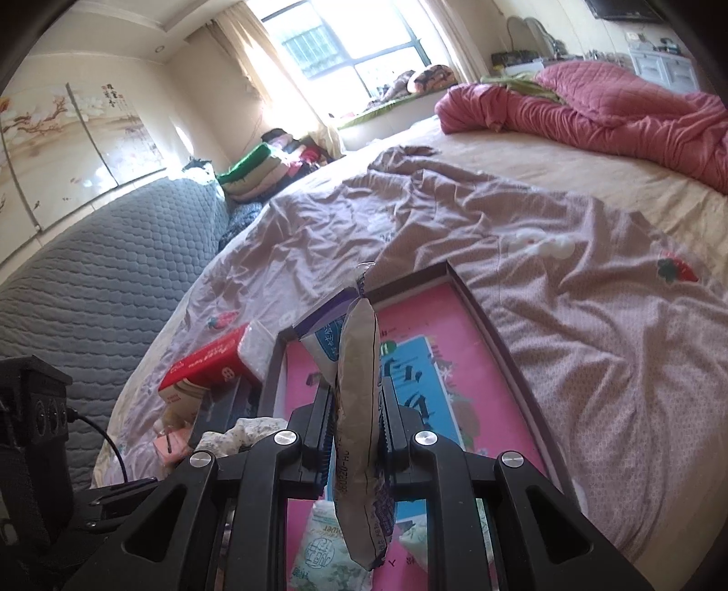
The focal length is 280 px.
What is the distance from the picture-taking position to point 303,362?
322 millimetres

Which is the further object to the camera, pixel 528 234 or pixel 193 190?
pixel 193 190

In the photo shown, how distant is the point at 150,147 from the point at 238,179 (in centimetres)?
75.2

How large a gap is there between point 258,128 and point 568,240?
9.641 ft

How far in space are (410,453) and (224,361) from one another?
26.1cm

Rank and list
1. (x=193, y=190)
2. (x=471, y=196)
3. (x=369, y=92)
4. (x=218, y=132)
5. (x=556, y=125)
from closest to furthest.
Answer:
(x=471, y=196) < (x=556, y=125) < (x=193, y=190) < (x=218, y=132) < (x=369, y=92)

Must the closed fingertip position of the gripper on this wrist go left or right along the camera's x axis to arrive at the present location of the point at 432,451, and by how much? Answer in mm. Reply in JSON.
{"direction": "right", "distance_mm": 20}

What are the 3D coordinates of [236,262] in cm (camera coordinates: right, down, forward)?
(-34.1, -13.6, 72.2)

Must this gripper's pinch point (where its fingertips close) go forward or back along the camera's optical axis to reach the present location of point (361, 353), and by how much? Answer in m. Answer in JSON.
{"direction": "back", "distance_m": 0.045}

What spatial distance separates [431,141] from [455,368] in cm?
105.7

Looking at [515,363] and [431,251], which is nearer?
[515,363]

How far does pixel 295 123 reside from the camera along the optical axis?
2.211 meters

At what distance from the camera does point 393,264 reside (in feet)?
1.245

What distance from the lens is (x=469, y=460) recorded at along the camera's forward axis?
0.069 meters

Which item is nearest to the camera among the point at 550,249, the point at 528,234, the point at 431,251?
the point at 550,249

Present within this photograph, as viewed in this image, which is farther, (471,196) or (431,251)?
(471,196)

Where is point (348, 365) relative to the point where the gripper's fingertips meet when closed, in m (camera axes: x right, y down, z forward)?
(-0.004, -0.020, -0.046)

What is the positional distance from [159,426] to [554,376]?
0.435m

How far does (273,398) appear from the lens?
280mm

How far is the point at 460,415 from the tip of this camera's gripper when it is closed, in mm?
110

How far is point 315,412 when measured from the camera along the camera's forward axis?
91 millimetres

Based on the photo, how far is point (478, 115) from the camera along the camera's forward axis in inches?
28.84

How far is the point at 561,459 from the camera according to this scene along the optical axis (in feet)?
0.361

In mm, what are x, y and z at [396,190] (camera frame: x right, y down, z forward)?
(86, -276, 598)

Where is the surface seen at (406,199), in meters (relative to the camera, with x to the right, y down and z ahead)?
(0.091, -0.213, 0.499)

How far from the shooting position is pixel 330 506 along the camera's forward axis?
159 millimetres

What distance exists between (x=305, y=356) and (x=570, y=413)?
0.916 feet
